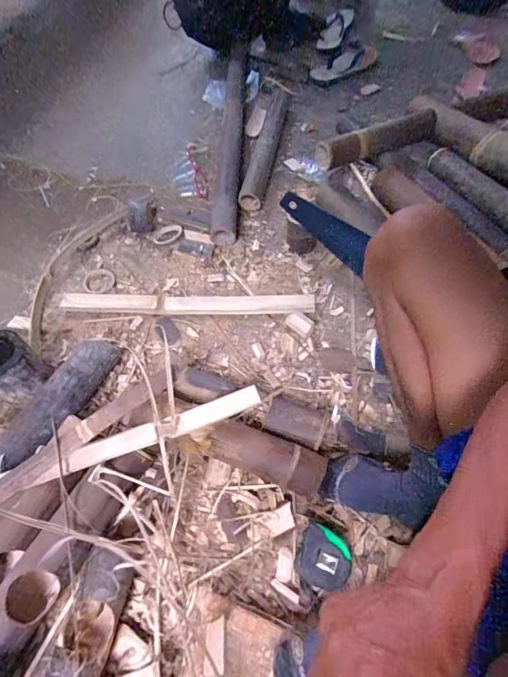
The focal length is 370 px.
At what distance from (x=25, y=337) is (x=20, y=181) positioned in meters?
0.53

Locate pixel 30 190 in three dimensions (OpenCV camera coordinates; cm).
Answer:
(-62.0, -41.1, 103.4)

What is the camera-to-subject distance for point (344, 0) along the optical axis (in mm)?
1060

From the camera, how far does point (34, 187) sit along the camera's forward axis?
40.80 inches

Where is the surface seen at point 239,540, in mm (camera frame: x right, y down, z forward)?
(-23, 321, 592)

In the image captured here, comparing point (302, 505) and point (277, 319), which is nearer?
point (302, 505)

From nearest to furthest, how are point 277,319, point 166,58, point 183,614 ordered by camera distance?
point 183,614 < point 277,319 < point 166,58

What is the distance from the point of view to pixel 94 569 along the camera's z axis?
1.755 ft

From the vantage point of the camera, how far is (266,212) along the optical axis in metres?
0.97

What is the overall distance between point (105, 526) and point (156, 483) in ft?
0.33

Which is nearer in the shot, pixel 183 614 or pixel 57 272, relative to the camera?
pixel 183 614

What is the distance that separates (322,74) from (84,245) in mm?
915

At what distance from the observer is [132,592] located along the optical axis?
1.842 feet

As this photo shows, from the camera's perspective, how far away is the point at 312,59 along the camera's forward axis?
1179mm

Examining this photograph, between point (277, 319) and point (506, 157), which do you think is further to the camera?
point (506, 157)

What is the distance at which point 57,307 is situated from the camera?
831 mm

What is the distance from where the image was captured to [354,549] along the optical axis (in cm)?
58.9

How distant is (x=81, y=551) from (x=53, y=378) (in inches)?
11.19

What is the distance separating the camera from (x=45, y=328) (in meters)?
0.81

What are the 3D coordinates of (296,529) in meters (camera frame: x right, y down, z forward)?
(0.067, 0.302, 0.589)

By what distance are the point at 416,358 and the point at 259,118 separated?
3.276 ft

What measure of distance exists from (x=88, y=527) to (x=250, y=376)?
36.5 cm

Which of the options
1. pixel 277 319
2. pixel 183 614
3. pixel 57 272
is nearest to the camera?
pixel 183 614
